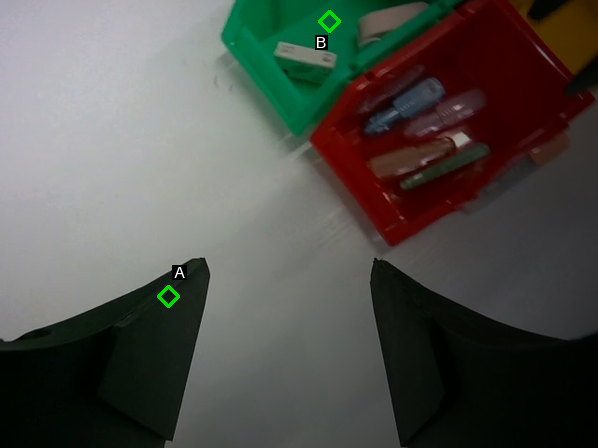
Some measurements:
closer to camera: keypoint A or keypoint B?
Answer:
keypoint A
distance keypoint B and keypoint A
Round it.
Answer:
35 cm
